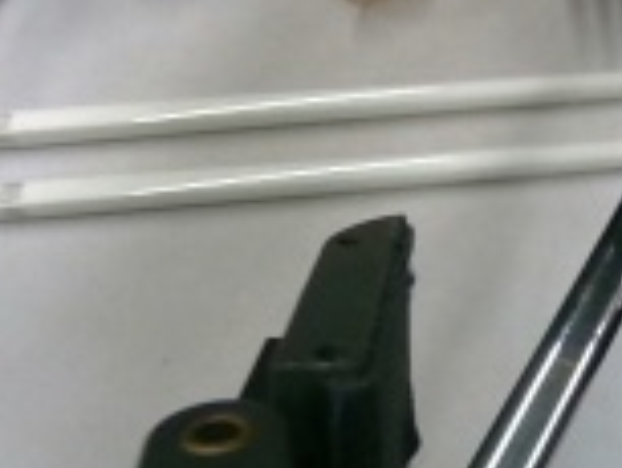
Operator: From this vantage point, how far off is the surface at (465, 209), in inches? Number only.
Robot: 7.0
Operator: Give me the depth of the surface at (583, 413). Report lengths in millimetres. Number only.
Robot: 155
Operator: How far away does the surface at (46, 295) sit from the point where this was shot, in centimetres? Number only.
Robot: 19.5
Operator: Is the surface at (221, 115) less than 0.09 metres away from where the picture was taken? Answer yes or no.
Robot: no
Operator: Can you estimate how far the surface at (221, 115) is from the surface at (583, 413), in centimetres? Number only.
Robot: 9.9
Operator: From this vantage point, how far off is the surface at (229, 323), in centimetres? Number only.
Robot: 18.1
